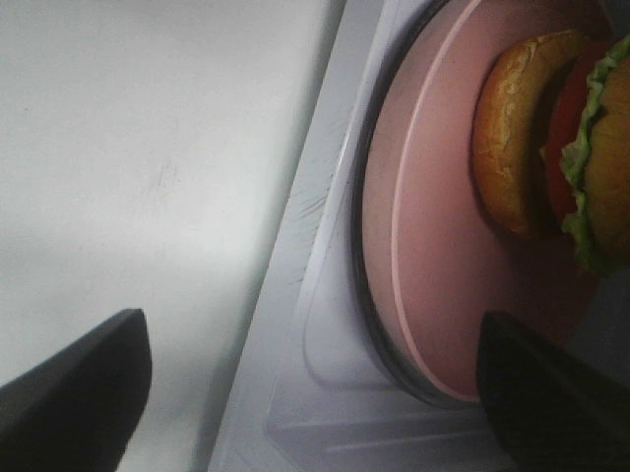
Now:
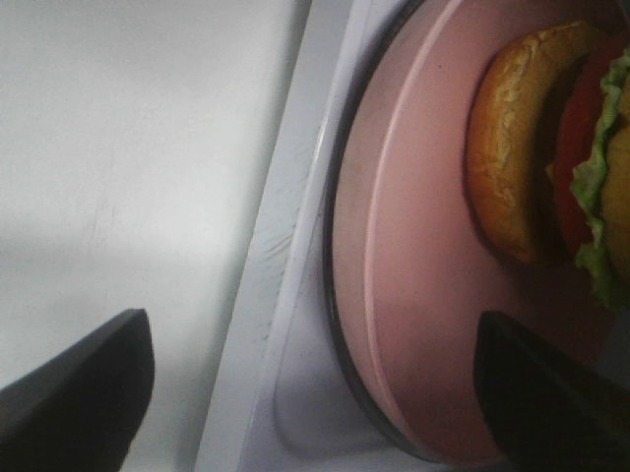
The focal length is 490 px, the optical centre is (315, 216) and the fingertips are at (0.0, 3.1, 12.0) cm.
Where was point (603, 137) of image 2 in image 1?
[588, 123]
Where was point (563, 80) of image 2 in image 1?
[556, 77]
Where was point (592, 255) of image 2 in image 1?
[575, 221]
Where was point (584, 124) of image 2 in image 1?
[572, 112]
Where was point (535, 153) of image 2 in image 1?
[531, 138]
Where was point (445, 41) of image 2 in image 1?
[459, 39]
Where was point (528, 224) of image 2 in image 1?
[522, 201]
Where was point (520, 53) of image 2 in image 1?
[521, 53]
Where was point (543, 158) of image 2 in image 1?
[538, 142]
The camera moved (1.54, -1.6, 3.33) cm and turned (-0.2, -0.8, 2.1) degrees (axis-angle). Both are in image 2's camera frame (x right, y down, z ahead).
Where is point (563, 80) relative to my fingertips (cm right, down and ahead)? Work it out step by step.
Same point in image 1: (556, 77)
Lens distortion: small, but the parallax is too slight for a reliable depth
Estimated depth ≈ 21.1 cm
Right of the camera = (x - centre x) * depth / focal length = (563 - 315) * 21.1 / 490 = 10.7 cm
Down from the camera = (y - centre y) * depth / focal length = (80 - 216) * 21.1 / 490 = -5.9 cm
From the fingertips = (right, down, depth) - fingertips = (10.7, -5.9, 21.1) - (0.0, 3.1, 12.0) = (10.7, -9.0, 9.1) cm
Would the fingertips close on that exact spot? no
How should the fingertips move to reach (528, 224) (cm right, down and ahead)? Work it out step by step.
Same point in image 1: (522, 201)
Lens distortion: small
With the camera's turn undone = (522, 201) rotated by (0.2, 0.8, -2.1) degrees = (529, 191)
Parallax in y = 191 - 224 = -33 px
Pixels from centre = 191 - 216 = -25 px
Depth = (focal length * move down - pixels from centre * move ahead) / parallax = (490 * (-1.6) - (-25) * 3.33) / (-33) = (-784 - (-83.25)) / (-33) = -700.75 / (-33) = 21.2 cm
Right of the camera = (x - centre x) * depth / focal length = (528 - 315) * 21.2 / 490 = 9.2 cm
Down from the camera = (y - centre y) * depth / focal length = (224 - 216) * 21.2 / 490 = 0.3 cm
From the fingertips = (right, down, depth) - fingertips = (9.2, 0.3, 21.2) - (0.0, 3.1, 12.0) = (9.2, -2.8, 9.2) cm
Would the fingertips close on that exact spot? no
